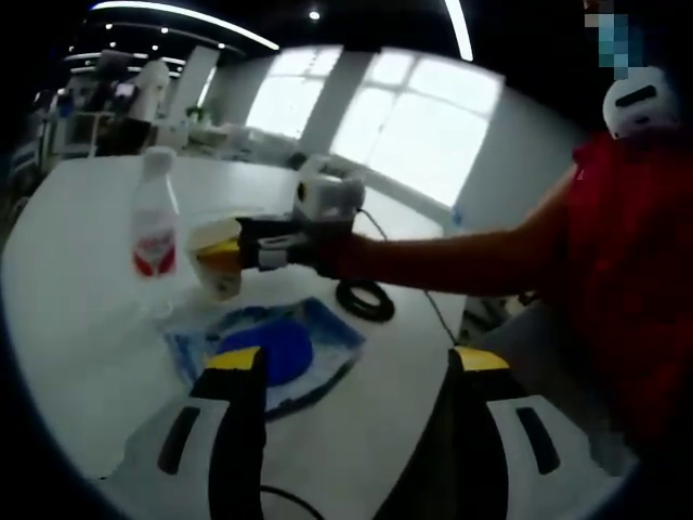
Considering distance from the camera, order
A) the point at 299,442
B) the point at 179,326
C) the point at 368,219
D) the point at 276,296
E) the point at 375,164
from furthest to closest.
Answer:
the point at 375,164 → the point at 368,219 → the point at 276,296 → the point at 179,326 → the point at 299,442

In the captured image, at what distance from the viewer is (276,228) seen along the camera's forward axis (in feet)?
0.934

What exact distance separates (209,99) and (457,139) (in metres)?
6.037

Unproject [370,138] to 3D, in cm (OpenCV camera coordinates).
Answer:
(18.6, -144.5, 260.9)

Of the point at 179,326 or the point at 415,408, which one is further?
the point at 415,408

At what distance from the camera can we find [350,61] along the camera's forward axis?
8.065 feet

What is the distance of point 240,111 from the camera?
3.651 m

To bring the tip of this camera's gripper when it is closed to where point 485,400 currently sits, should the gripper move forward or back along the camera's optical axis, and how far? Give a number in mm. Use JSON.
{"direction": "back", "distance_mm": 62}

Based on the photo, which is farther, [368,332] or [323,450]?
[368,332]

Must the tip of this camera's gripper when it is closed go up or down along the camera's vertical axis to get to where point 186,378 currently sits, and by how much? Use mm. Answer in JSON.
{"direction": "down", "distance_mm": 54}

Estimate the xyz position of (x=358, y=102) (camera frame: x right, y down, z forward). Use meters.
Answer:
(0.040, -2.020, 2.586)

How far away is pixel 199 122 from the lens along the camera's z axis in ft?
7.378

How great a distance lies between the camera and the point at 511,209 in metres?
1.929

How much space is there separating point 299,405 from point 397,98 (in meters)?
3.033

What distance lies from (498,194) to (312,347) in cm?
240.9

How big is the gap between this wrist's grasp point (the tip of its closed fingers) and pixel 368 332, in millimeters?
214

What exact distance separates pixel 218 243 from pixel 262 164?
262.1 centimetres

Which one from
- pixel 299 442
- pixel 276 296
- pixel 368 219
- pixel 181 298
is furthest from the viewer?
pixel 368 219

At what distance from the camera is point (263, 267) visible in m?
0.232

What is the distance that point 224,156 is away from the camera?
7.229ft

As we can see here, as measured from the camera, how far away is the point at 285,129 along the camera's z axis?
3227mm

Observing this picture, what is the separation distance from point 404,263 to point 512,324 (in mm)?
212

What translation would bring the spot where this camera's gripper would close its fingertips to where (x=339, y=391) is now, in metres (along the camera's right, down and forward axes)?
(-0.015, 0.096, 0.089)

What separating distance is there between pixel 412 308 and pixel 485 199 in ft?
7.022

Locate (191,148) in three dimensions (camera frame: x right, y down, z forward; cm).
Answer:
(-231.8, -147.8, 236.3)

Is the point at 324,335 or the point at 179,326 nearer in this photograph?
the point at 179,326

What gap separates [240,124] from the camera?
145.43 inches
